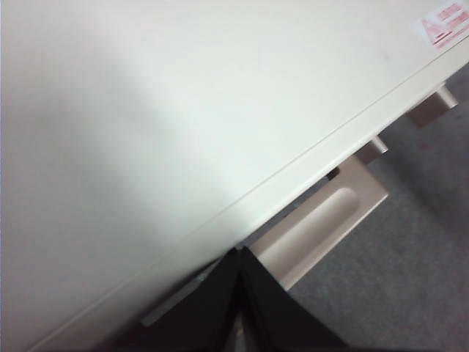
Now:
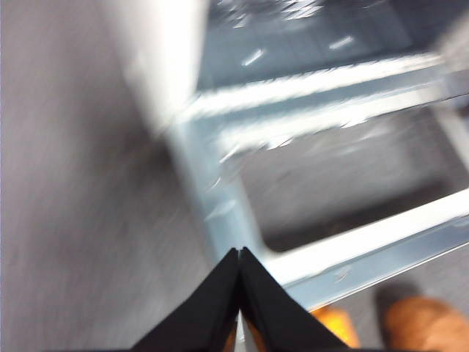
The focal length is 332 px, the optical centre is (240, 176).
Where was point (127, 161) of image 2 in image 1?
out of view
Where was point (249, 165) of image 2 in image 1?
out of view
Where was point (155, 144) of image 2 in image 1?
out of view
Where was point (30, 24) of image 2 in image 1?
out of view
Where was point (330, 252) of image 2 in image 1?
out of view
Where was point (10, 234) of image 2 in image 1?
out of view
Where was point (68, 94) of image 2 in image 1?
out of view
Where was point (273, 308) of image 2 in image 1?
on the gripper
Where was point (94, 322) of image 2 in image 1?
out of view
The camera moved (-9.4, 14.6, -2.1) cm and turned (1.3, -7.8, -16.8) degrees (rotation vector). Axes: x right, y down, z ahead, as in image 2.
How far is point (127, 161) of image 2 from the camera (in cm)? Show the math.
Match in image 1: out of view, so can't triangulate
Estimated depth ≈ 27.8 cm
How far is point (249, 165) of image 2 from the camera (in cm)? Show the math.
Match in image 1: out of view, so can't triangulate
Estimated depth ≈ 30.3 cm
